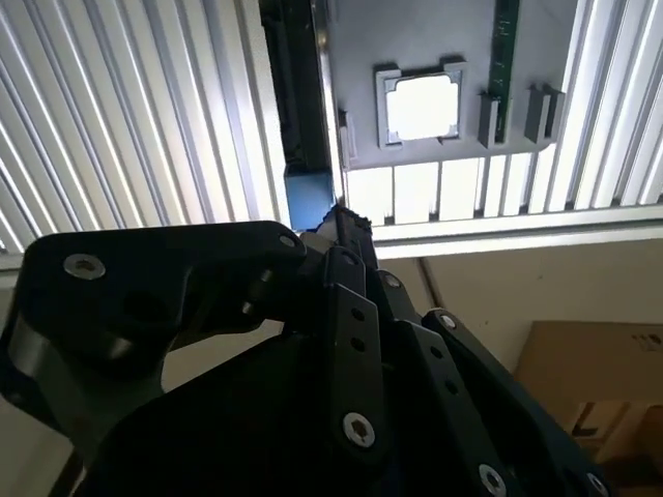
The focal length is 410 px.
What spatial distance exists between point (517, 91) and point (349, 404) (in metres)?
0.30

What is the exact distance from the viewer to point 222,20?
0.910ft

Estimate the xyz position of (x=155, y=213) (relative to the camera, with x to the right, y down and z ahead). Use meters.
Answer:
(-0.155, -0.034, 0.359)

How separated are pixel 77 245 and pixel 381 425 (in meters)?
0.06

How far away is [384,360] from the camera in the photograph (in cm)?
9.6

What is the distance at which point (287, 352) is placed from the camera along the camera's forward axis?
80mm

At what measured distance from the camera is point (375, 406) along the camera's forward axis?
0.07 metres

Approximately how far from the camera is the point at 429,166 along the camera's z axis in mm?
336

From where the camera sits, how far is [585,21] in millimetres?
280

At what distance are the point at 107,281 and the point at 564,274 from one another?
1.53m

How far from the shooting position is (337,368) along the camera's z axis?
0.07m

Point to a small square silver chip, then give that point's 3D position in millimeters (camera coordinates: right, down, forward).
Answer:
[423,107], at (65, -103, 289)

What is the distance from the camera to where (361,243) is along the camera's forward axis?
0.14 meters

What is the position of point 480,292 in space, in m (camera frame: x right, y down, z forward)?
(0.510, 0.140, 1.402)

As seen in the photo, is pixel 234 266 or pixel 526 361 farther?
pixel 526 361

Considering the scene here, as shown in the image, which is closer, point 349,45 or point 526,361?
point 349,45

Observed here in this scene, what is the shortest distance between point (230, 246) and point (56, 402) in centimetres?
4.4

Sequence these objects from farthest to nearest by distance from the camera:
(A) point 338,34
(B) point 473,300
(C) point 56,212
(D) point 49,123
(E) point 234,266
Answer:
(B) point 473,300 → (C) point 56,212 → (D) point 49,123 → (A) point 338,34 → (E) point 234,266
